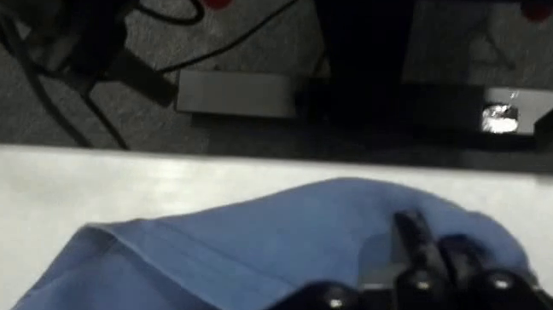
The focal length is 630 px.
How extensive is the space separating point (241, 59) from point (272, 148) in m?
0.171

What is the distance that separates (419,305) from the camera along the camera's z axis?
0.382 feet

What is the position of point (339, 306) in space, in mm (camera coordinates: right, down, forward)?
(12, 28, 116)

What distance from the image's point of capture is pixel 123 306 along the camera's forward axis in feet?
0.706

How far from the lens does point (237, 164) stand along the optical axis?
0.931 ft

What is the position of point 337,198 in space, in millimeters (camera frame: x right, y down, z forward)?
(19, 13, 190)

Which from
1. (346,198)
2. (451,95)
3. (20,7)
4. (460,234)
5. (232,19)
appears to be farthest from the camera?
(232,19)

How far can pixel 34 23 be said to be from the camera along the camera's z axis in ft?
0.940

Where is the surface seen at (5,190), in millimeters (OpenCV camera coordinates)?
(-127, 17, 301)

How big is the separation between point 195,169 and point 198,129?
843mm

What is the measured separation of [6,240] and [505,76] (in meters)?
0.910

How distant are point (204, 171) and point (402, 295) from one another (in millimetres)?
176

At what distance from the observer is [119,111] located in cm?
115.5

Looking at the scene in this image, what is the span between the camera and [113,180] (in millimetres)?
293

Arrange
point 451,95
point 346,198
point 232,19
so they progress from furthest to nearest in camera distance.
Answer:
point 232,19 → point 451,95 → point 346,198

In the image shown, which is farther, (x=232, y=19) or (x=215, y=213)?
(x=232, y=19)

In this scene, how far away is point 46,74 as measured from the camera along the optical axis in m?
0.323

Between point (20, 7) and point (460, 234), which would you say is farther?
point (20, 7)

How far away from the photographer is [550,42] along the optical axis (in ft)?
3.375

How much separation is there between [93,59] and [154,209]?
0.320 feet

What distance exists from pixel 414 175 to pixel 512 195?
0.139 ft

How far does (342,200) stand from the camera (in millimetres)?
189

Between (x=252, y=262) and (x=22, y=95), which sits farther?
(x=22, y=95)
